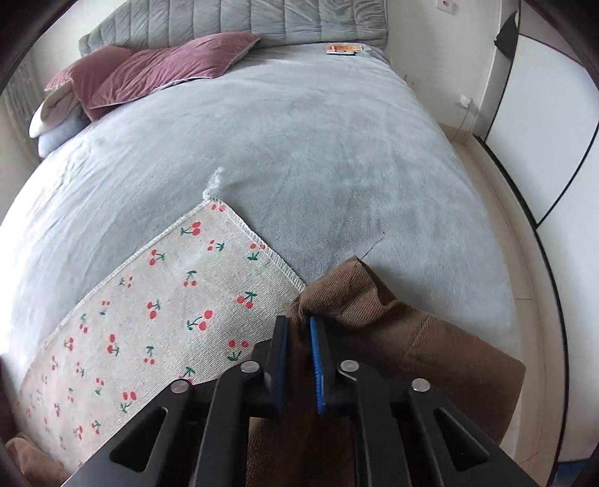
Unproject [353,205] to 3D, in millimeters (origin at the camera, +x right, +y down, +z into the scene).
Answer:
(42, -45, 177)

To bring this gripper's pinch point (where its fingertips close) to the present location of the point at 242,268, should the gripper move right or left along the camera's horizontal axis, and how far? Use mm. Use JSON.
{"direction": "left", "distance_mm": 40}

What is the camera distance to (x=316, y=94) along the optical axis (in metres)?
0.302

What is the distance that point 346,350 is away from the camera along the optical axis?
119 millimetres

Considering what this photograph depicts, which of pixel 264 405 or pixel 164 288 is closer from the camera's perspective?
pixel 264 405

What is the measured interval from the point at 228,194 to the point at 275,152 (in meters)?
0.072

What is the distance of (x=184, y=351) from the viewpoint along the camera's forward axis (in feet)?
0.404

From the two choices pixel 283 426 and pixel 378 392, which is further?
pixel 283 426

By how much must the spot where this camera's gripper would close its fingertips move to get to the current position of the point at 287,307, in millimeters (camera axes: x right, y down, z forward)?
(-9, -10, 5)

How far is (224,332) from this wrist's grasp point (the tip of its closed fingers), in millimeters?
48

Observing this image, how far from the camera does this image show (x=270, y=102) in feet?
0.950

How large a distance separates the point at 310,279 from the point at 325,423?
0.087 meters

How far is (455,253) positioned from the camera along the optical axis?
15.2cm

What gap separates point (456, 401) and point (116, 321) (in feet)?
0.778

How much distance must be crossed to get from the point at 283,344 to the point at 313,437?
0.056m

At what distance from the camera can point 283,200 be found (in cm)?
18.2

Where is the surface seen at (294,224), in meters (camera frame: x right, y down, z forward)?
(-0.005, -0.028, 0.169)

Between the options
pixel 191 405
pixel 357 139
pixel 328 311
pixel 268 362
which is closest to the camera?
pixel 191 405

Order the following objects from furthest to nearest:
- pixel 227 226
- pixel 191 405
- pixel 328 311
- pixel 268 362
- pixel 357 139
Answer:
pixel 357 139, pixel 227 226, pixel 328 311, pixel 268 362, pixel 191 405

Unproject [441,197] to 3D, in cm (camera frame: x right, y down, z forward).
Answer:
(13.3, -6.1, 18.3)

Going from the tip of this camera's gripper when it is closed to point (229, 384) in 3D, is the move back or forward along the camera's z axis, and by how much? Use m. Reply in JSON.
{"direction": "back", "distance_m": 0.062}

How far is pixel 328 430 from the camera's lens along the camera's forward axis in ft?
0.310

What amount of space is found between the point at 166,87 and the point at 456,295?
79.9 centimetres

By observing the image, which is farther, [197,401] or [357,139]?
[357,139]

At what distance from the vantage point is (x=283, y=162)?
0.208 m

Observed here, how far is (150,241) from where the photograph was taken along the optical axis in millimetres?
167

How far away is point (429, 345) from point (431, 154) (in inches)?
8.75
